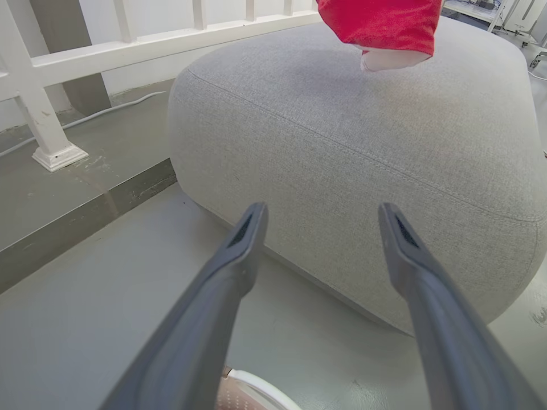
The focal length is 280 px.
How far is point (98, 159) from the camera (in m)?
0.55
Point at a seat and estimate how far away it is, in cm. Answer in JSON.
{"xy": [359, 142], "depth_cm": 31.3}
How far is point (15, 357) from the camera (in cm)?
35.2
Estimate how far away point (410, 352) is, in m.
0.47
